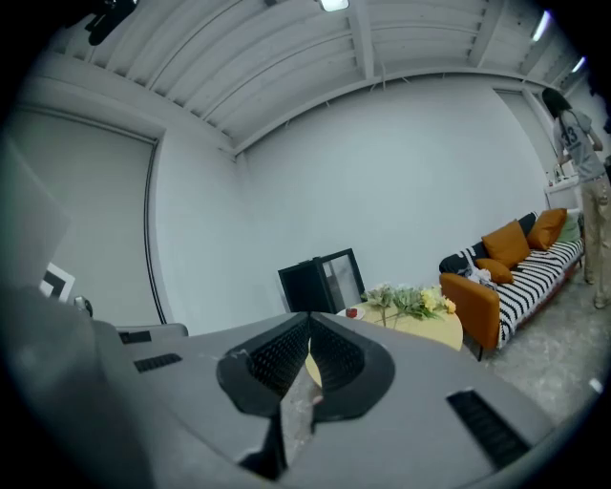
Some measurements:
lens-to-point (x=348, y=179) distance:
131 centimetres
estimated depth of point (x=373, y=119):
119 centimetres
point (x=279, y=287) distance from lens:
154 centimetres
